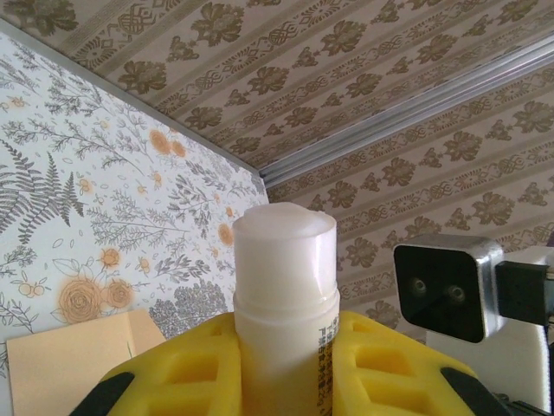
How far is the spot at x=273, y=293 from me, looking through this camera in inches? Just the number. 2.7
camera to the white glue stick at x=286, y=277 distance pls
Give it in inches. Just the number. 2.6
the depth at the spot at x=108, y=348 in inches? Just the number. 12.3
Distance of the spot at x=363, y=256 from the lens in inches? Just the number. 29.1
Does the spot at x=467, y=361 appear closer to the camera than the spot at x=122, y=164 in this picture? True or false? True
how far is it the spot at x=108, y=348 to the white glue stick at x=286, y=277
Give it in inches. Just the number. 12.4
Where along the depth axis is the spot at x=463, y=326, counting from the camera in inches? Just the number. 5.7
